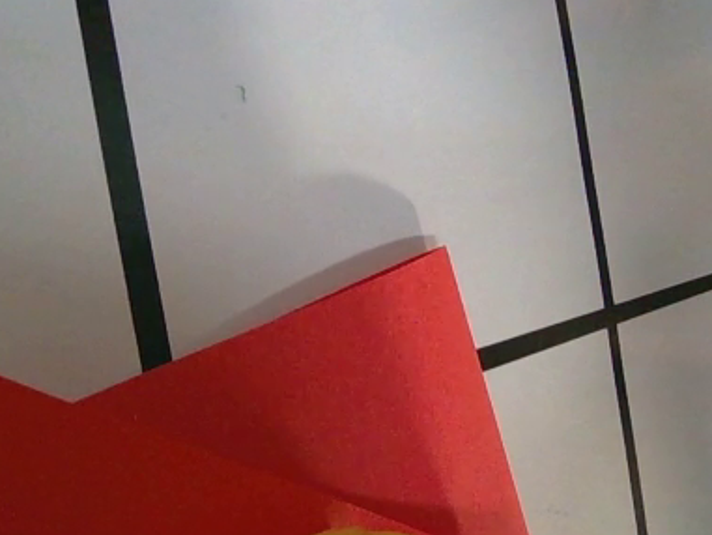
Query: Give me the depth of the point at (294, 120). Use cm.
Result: The camera is 10.2 cm from the point at (294, 120).
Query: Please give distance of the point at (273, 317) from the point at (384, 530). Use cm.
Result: It comes to 3.0 cm.
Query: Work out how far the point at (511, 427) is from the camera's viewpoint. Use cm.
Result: I'd estimate 12.6 cm.
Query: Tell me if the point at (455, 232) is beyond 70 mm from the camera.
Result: Yes
